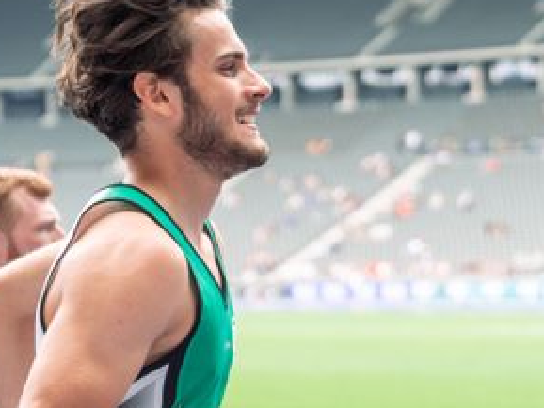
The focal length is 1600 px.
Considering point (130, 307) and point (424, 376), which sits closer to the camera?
point (130, 307)

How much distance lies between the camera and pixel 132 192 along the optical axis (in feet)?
7.04

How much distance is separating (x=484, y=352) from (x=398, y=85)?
30303 mm

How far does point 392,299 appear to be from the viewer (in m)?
41.0

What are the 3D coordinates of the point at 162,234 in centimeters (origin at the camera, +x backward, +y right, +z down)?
(-207, -14, 4)

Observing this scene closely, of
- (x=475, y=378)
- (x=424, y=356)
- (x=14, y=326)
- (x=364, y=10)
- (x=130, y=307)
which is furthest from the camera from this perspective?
(x=364, y=10)

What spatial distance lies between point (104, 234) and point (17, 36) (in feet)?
186

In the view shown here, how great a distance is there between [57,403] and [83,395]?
0.11ft

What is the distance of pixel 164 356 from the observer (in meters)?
2.04

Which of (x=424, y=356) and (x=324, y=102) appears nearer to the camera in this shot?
(x=424, y=356)

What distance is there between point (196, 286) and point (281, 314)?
120 feet

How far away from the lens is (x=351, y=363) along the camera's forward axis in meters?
23.1

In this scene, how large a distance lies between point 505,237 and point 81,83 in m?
41.1

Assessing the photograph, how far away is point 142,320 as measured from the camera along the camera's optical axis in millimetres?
1973

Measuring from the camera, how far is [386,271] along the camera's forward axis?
42601 mm

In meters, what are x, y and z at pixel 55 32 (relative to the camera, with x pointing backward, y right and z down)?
(-2.25, -0.30, -0.24)

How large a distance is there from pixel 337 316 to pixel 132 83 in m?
34.7

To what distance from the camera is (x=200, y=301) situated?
2.05 meters

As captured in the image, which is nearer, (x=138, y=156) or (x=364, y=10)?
(x=138, y=156)

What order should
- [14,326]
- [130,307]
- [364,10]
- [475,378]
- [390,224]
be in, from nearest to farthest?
[130,307]
[14,326]
[475,378]
[390,224]
[364,10]

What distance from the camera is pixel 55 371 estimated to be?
195cm

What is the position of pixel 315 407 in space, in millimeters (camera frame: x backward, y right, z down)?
(-16992, 461, 2169)

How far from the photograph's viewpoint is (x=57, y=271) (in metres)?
2.09
